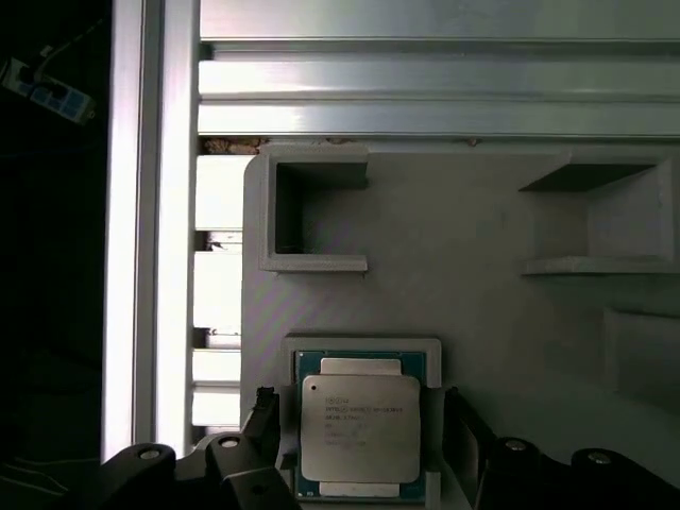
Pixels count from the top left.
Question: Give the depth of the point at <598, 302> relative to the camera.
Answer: 6.4 in.

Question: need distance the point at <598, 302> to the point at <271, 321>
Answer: 5.0 in.

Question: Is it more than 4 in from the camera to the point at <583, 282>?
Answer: Yes.

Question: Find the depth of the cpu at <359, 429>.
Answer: 5.8 in.

